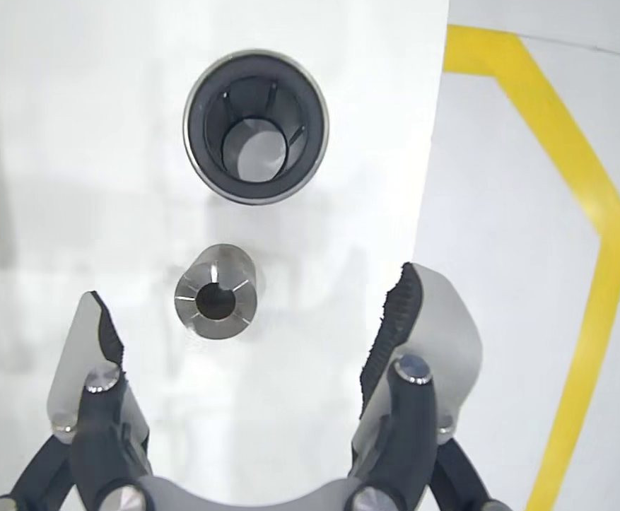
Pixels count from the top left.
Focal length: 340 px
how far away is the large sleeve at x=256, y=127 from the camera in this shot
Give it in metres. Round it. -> 0.18 m or so.
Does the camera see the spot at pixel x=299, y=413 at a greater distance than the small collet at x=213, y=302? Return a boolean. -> true
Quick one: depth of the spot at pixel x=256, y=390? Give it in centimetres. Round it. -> 21 cm or so.
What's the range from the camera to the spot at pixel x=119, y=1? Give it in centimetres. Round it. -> Approximately 16 cm.
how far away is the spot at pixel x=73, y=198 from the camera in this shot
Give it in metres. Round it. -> It's about 0.17 m away.
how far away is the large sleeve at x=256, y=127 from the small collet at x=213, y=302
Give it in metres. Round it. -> Estimated: 0.10 m.
